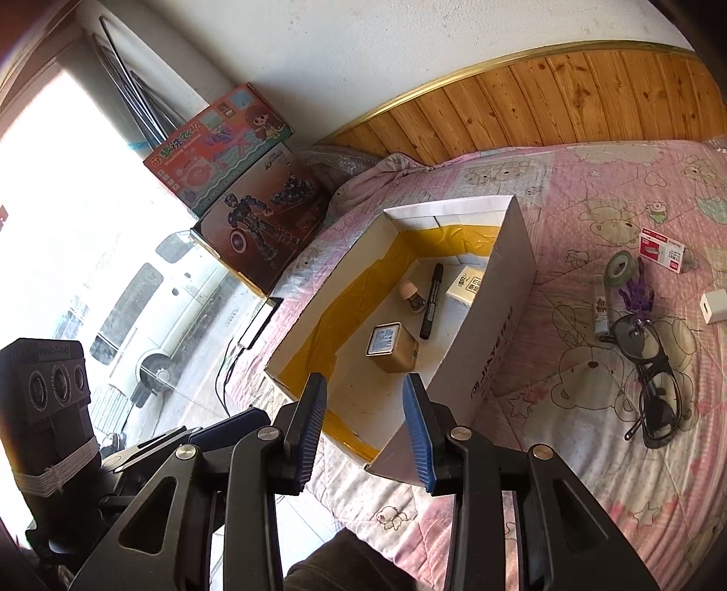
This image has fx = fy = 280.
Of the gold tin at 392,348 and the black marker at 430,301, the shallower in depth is the gold tin.
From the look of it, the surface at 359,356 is 0.433 m from the camera.
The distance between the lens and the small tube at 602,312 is 0.222 m.
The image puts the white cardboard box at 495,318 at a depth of 0.241 m.
